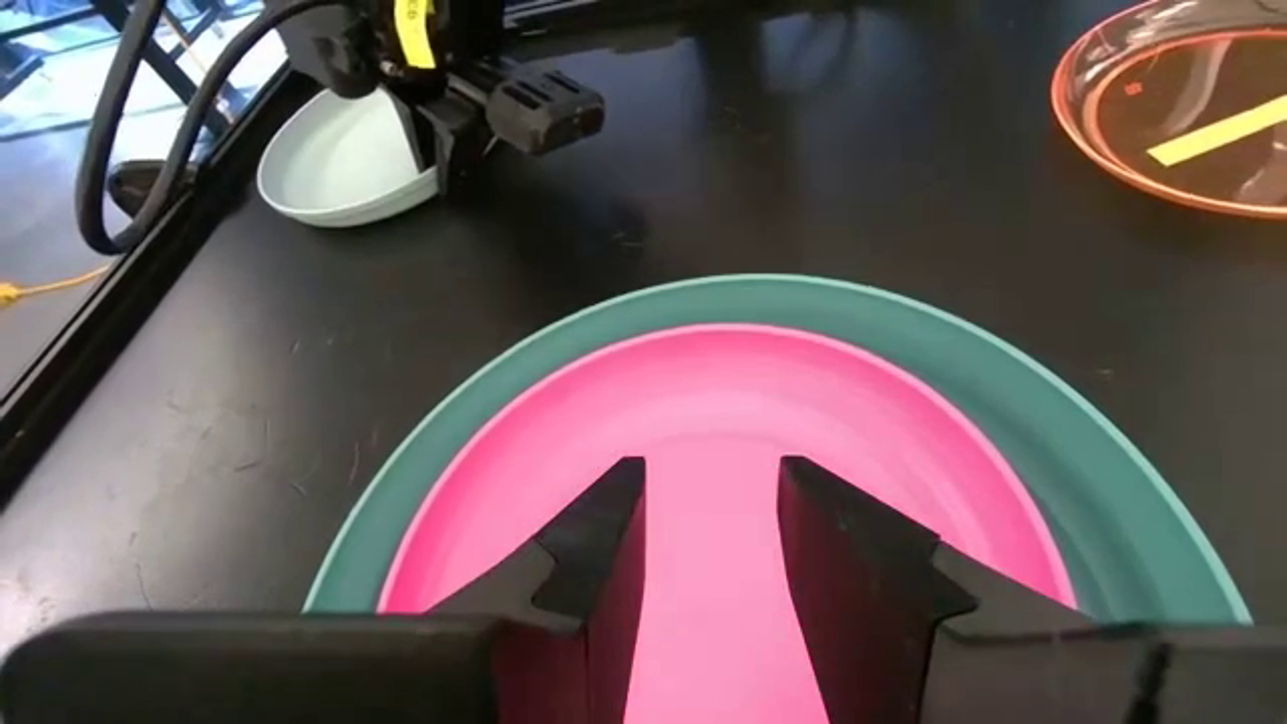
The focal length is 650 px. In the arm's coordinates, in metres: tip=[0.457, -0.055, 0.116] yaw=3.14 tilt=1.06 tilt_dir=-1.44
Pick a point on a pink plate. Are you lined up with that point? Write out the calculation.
Pink plate: at (712, 399)
Where the gripper would land if lowered straight down: (768, 652)
Error right in the image ≈ -0.009 m
Error up in the image ≈ 0.084 m
Image right, in the arm's axes = (cos(yaw), sin(yaw)) = (cos(3.14), sin(3.14)) = (-1.000, 0.002)
Image up, in the arm's axes = (-sin(yaw), cos(yaw)) = (-0.002, -1.000)
Move = error right × image right + error up × image up = -0.009 × (-1.000, 0.002) + 0.084 × (-0.002, -1.000) = (0.009, -0.084) m
Goal = tip + move = (0.457, -0.055) + (0.009, -0.084) = (0.466, -0.139) m
Length of the move = √(0.009² + (-0.084)²) = 0.084 m
Lined up (within 0.02 m)? 0.084 ≥ 0.02, so no
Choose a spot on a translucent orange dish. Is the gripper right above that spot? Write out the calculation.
Translucent orange dish: at (1169, 89)
Where the gripper would land if lowered straight down: (768, 652)
Error right in the image ≈ 0.209 m
Error up in the image ≈ 0.228 m
Image right, in the arm's axes = (cos(yaw), sin(yaw)) = (cos(3.14), sin(3.14)) = (-1.000, 0.002)
Image up, in the arm's axes = (-sin(yaw), cos(yaw)) = (-0.002, -1.000)
Move = error right × image right + error up × image up = 0.209 × (-1.000, 0.002) + 0.228 × (-0.002, -1.000) = (-0.209, -0.228) m
Goal = tip + move = (0.457, -0.055) + (-0.209, -0.228) = (0.248, -0.283) m
Length of the move = √((-0.209)² + (-0.228)²) = 0.309 m
Lined up (within 0.02 m)? 0.309 ≥ 0.02, so no
